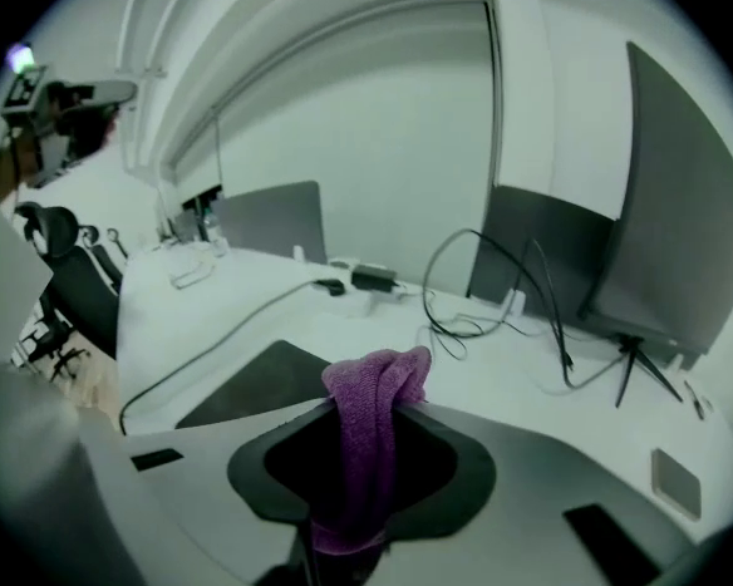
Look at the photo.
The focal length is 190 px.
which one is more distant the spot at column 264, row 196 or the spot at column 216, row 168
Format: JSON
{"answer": "spot at column 216, row 168"}
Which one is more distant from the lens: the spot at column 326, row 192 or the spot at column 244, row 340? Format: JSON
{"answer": "spot at column 326, row 192"}
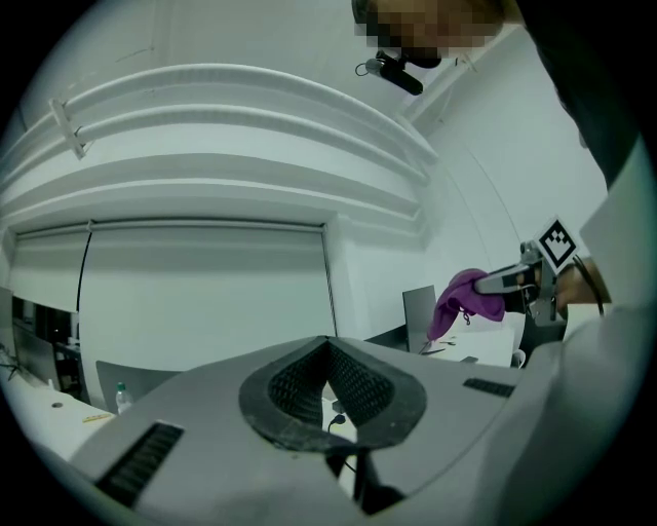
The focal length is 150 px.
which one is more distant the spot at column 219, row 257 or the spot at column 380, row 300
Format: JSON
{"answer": "spot at column 380, row 300"}
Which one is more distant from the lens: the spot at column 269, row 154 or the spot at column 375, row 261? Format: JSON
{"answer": "spot at column 375, row 261"}
